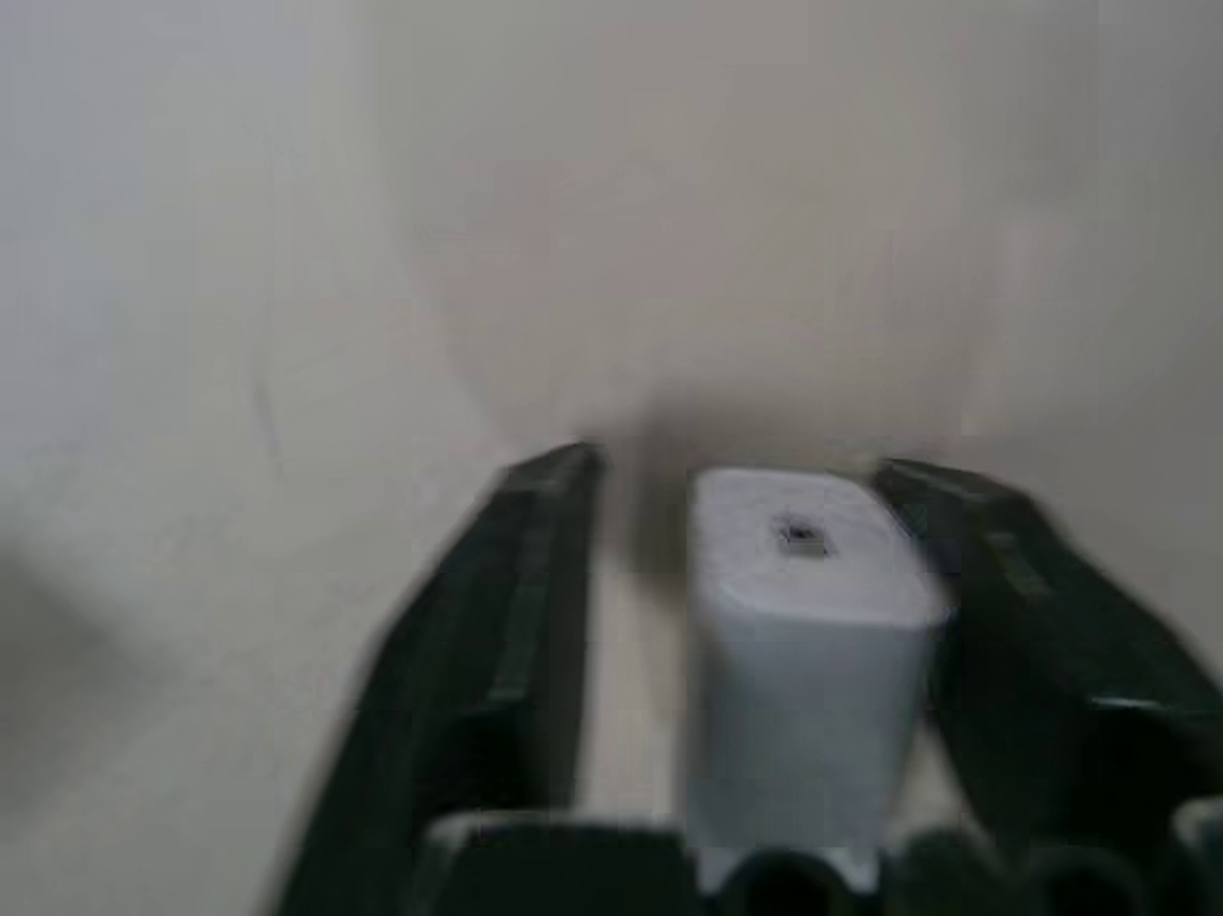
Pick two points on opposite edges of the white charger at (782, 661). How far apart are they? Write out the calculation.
True size: about 2.2 cm
Edges: (687, 658), (930, 668)
Apparent size = sqrt((930 - 687)^2 + (668 - 658)^2) = 243 px
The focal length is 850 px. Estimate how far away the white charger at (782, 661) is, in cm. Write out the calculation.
Distance = focal length * true size / apparent size = 850 * 2.2 / 243 = 7.7 cm
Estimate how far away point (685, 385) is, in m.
0.11
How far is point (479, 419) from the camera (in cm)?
10.7
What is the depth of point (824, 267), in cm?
10.1
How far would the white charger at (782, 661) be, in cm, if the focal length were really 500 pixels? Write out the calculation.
Distance = focal length * true size / apparent size = 500 * 2.2 / 243 = 4.5 cm
